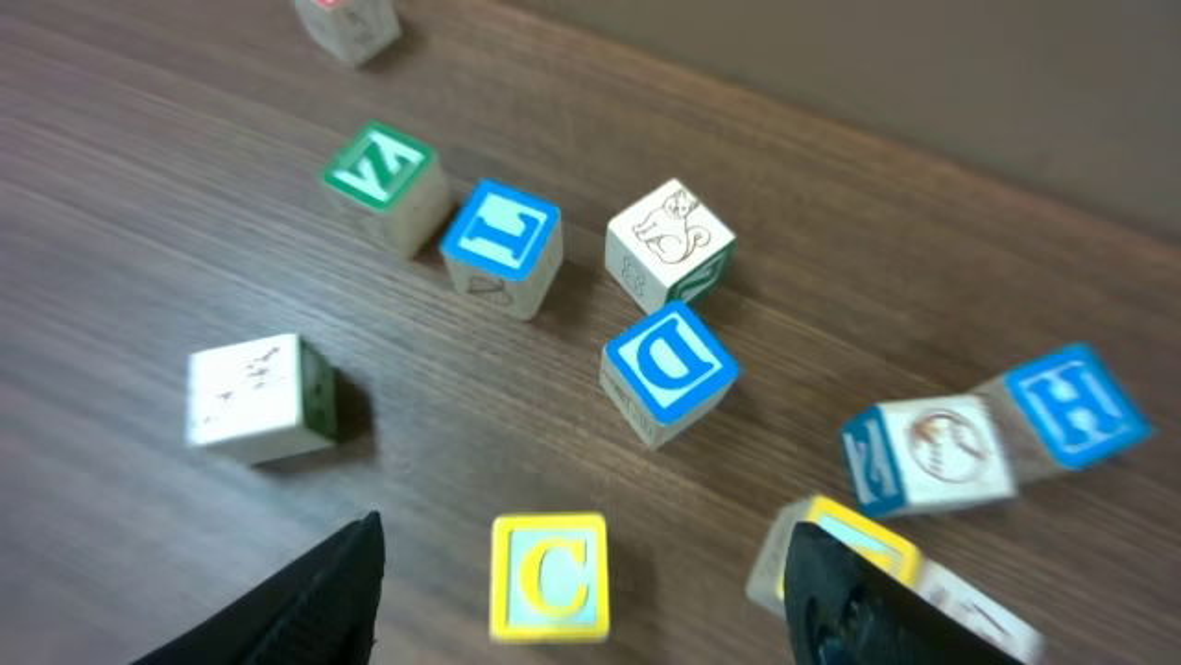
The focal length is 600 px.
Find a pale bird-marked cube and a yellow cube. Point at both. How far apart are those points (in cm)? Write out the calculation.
Pale bird-marked cube: pixel (264, 379), depth ≈ 17.1 cm
Yellow cube: pixel (550, 608), depth ≈ 15.0 cm
Offset across the image ≈ 10.1 cm
Depth offset = 17.1 - 15.0 = 2.1 cm
Total distance = sqrt(offset across the image^2 + depth offset^2) = sqrt(10.1^2 + 2.1^2) = 10.3 cm
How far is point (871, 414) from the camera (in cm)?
17.5
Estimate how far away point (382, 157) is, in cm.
20.3
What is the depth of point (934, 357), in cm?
20.9
